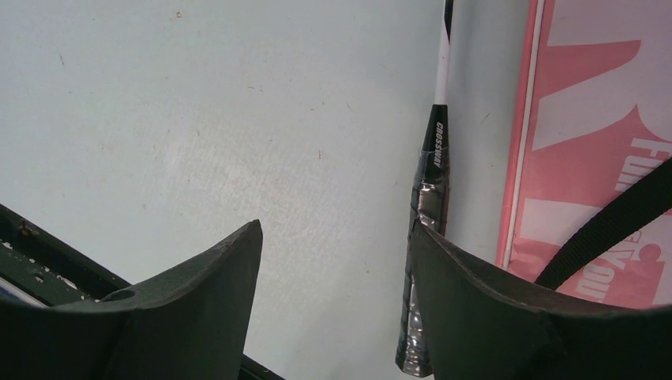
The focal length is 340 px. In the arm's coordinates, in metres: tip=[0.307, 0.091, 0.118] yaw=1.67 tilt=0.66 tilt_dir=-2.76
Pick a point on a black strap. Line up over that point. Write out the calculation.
Black strap: at (643, 203)
Where the gripper would land: (367, 176)
Gap right in the image ≈ 0.152 m
Gap up in the image ≈ 0.003 m
Image right, in the arm's axes = (cos(yaw), sin(yaw)) = (cos(1.67), sin(1.67)) = (-0.099, 0.995)
Image up, in the arm's axes = (-sin(yaw), cos(yaw)) = (-0.995, -0.099)
Move = gap right × image right + gap up × image up = 0.152 × (-0.099, 0.995) + 0.003 × (-0.995, -0.099) = (-0.018, 0.151) m
New position = tip + move = (0.307, 0.091) + (-0.018, 0.151) = (0.289, 0.242) m
Distance to move = √((-0.018)² + 0.151²) = 0.152 m
Already lined up (within 0.02 m)? 0.152 ≥ 0.02, so no
